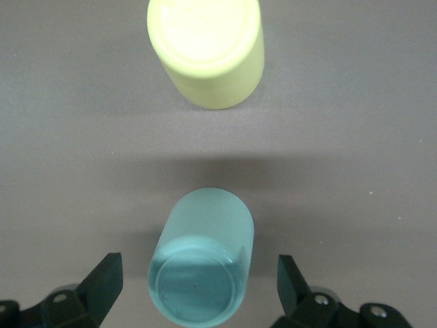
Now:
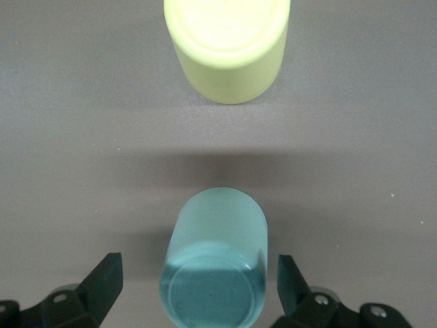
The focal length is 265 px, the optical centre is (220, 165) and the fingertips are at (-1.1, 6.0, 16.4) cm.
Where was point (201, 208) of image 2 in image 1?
[188, 207]
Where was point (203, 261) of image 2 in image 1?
[188, 255]
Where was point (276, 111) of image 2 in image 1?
[259, 115]
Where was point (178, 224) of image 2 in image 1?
[168, 222]
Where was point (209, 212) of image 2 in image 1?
[196, 211]
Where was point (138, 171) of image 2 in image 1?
[130, 174]
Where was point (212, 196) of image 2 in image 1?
[200, 196]
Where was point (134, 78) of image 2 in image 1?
[125, 86]
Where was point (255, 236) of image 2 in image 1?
[238, 233]
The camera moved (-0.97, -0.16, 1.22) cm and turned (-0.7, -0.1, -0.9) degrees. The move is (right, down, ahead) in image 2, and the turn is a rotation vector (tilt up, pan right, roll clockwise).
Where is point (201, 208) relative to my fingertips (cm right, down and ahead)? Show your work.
Match in image 1: (188, 207)
Lens distortion: small
Corrected for the turn = (188, 207) rotated by (0.7, 0.1, 0.9) degrees = (188, 203)
Shift in x = 188 - 201 = -13 px
Pixels from centre = 188 - 220 = -32 px
Depth = (focal length × move right - pixels from centre × move ahead) / shift = (265 × (-0.97) - (-32) × 1.22) / (-13) = (-257.05 - (-39.04)) / (-13) = -218.01 / (-13) = 16.8 cm
Right of the camera = (x - centre x) × depth / focal length = (201 - 220) × 16.8 / 265 = -1.2 cm
Down from the camera = (y - centre y) × depth / focal length = (208 - 165) × 16.8 / 265 = 2.7 cm
From the fingertips = (right, down, depth) - fingertips = (-1.2, 2.7, 16.8) - (-1.1, 6.0, 16.4) = (-0.1, -3.3, 0.4) cm
If I closed now, would that point be between the fingertips? no
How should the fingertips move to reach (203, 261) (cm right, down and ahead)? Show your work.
Match in image 1: (188, 255)
Lens distortion: small
Corrected for the turn = (188, 255) rotated by (0.7, 0.1, 0.9) degrees = (187, 251)
Shift in x = 187 - 203 = -16 px
Pixels from centre = 187 - 220 = -33 px
Depth = (focal length × move right - pixels from centre × move ahead) / shift = (265 × (-0.97) - (-33) × 1.22) / (-16) = (-257.05 - (-40.26)) / (-16) = -216.79 / (-16) = 13.5 cm
Right of the camera = (x - centre x) × depth / focal length = (203 - 220) × 13.5 / 265 = -0.9 cm
Down from the camera = (y - centre y) × depth / focal length = (261 - 165) × 13.5 / 265 = 4.9 cm
From the fingertips = (right, down, depth) - fingertips = (-0.9, 4.9, 13.5) - (-1.1, 6.0, 16.4) = (0.2, -1.1, -2.9) cm
If I closed now, would that point be between the fingertips? maybe
